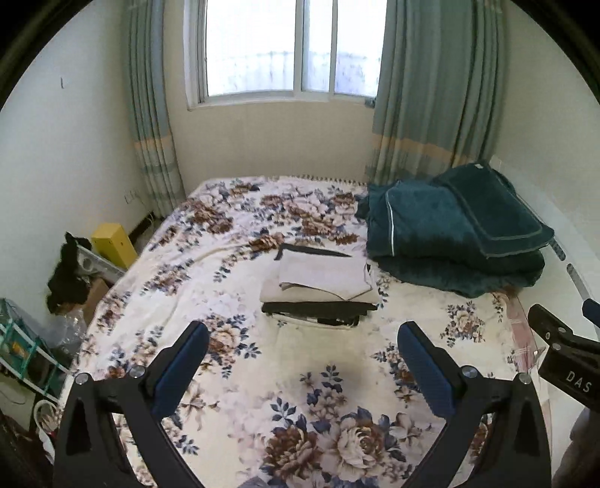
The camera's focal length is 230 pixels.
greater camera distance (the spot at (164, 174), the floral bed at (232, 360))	The spot at (164, 174).
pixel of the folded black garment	(319, 311)
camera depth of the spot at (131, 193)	163.9cm.
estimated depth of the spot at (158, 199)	179.7cm.
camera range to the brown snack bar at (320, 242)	Not visible.
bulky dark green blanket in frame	Yes.
